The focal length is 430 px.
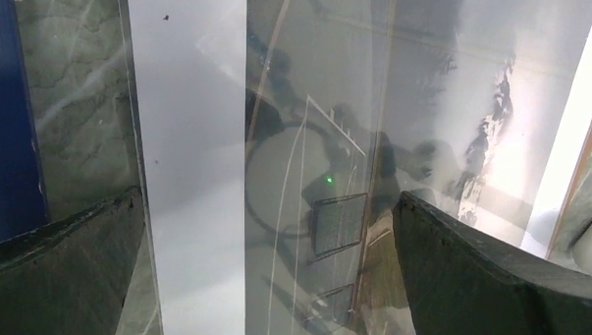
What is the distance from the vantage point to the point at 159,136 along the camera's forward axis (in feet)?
0.48

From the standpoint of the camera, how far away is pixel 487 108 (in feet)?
0.76

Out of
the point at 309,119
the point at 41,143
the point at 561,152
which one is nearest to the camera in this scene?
the point at 41,143

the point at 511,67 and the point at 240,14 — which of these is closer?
the point at 240,14

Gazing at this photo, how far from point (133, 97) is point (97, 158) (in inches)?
0.93

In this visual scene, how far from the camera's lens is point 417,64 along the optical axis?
0.19 meters

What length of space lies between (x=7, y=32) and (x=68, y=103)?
3.2 centimetres

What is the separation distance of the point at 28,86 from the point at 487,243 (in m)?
0.13

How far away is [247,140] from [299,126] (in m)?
0.02

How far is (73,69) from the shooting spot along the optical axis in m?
0.12

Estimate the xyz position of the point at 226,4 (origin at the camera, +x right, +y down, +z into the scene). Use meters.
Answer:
(-0.023, -0.054, 0.138)

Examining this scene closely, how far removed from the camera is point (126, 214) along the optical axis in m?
0.13

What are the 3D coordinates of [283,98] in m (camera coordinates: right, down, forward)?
(-0.005, -0.027, 0.163)

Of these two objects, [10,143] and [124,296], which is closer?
[10,143]

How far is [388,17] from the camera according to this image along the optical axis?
0.17m

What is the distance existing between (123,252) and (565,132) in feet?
0.95

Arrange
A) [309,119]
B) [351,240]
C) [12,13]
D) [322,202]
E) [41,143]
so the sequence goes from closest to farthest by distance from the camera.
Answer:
1. [12,13]
2. [41,143]
3. [309,119]
4. [322,202]
5. [351,240]

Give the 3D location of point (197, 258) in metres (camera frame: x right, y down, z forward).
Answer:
(-0.040, 0.037, 0.175)

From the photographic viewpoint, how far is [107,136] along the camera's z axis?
0.449ft

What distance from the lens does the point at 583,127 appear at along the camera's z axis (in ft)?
0.98

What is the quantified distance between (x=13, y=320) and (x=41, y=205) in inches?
1.92

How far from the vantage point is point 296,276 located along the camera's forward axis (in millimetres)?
208

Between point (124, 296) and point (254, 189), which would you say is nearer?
point (124, 296)
